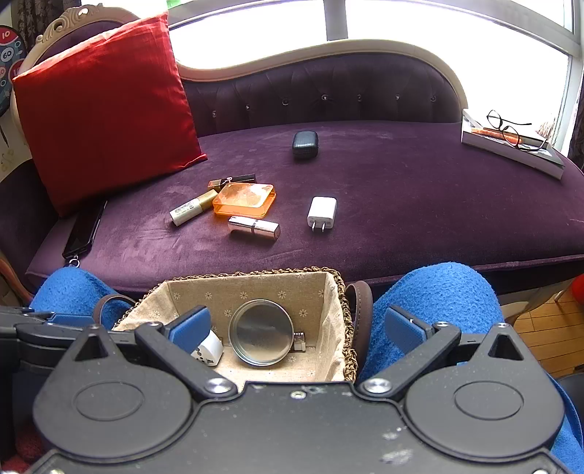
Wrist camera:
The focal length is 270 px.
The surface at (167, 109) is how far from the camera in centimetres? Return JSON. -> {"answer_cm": 46.4}
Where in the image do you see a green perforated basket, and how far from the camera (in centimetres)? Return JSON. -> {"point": null, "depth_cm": null}
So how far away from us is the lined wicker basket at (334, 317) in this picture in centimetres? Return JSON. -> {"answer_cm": 22.8}
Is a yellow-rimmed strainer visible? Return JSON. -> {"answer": false}
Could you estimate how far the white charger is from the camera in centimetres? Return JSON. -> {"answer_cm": 33.9}
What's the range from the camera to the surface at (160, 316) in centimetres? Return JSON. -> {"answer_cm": 28.7}
